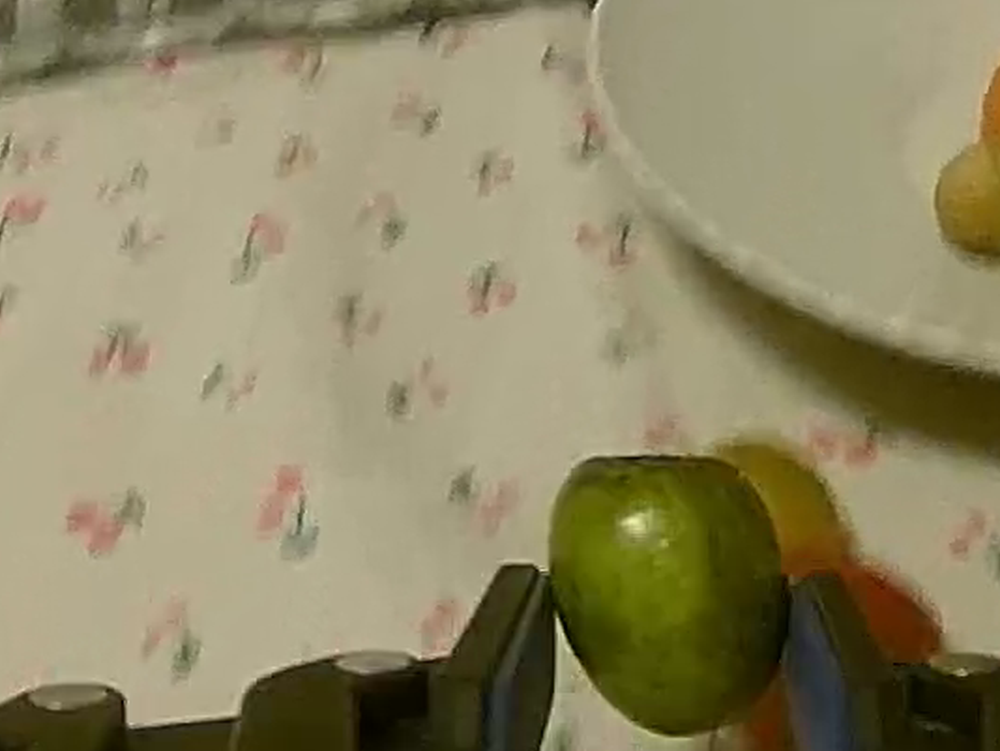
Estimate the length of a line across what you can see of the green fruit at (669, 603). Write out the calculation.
Actual size ≈ 3.1 cm
Edges: (663, 456), (675, 737)
Size in the image = sqrt((675 - 663)^2 + (737 - 456)^2) = 281 px
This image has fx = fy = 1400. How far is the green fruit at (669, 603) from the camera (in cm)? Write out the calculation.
Distance from the camera = focal length * actual size / size in the image = 1400 * 3.1 / 281 = 15.4 cm
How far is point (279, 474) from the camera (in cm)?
26.4
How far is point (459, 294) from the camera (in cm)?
30.4
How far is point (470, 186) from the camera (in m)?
0.332
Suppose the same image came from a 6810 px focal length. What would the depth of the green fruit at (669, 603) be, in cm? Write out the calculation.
Distance from the camera = focal length * actual size / size in the image = 6810 * 3.1 / 281 = 75.1 cm
